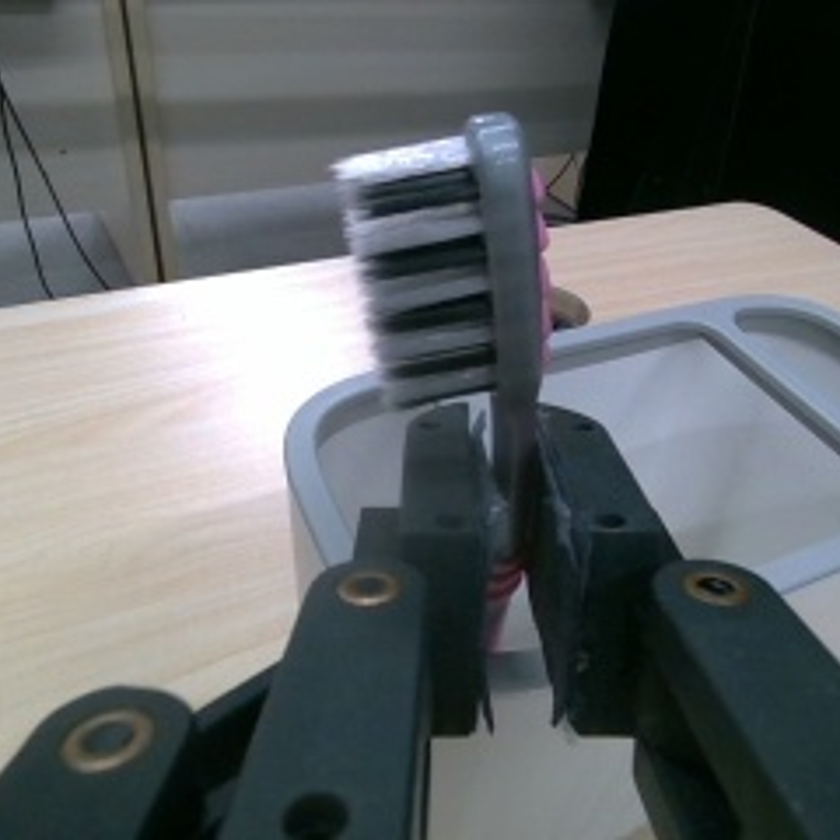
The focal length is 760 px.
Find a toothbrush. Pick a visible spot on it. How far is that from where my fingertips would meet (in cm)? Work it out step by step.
Where the fingertips would meet: pixel (492, 470), depth: about 11.4 cm
Toothbrush: pixel (467, 278), depth: about 8.0 cm
Ahead = object depth - fingertip depth = 8.0 - 11.4 = -3.4 cm
Right of the fingertips: about -0.5 cm
Down from the fingertips: about -2.2 cm
Distance = sqrt(ahead^2 + right^2 + down^2) = sqrt((-3.4)^2 + (-0.5)^2 + (-2.2)^2) = 4.1 cm
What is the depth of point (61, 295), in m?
1.47
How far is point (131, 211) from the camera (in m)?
1.39
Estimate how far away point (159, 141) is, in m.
1.34
